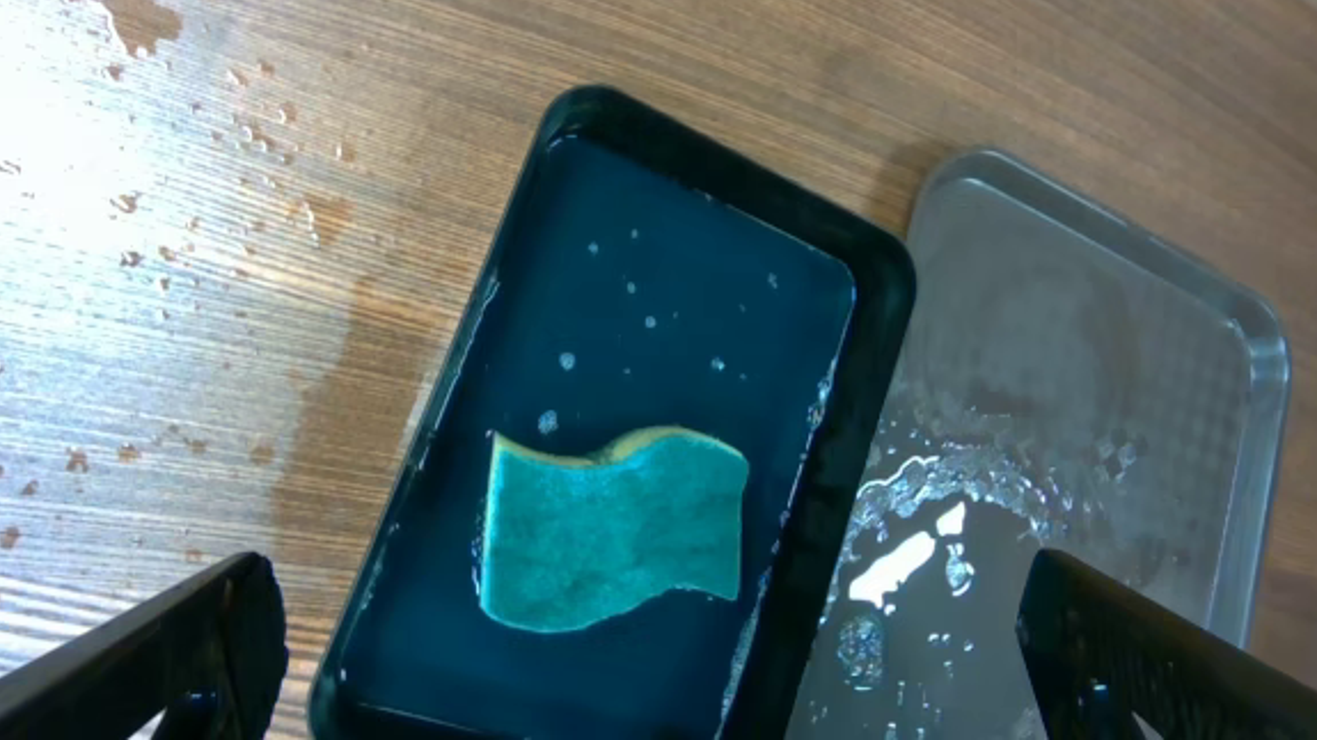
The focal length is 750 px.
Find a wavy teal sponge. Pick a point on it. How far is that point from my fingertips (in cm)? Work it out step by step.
Where the fingertips would meet: at (645, 592), depth ≈ 9.5 cm
Wavy teal sponge: at (603, 523), depth ≈ 29.4 cm
Forward = object depth - fingertip depth = 29.4 - 9.5 = 19.9 cm
Right of the fingertips ≈ -1.9 cm
Down from the fingertips ≈ 4.3 cm
Total distance = √(forward² + right² + down²) = √(19.9² + (-1.9)² + 4.3²) = 20.4 cm
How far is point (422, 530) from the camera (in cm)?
30.1
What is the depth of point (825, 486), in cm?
34.2
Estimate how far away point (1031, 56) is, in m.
0.43
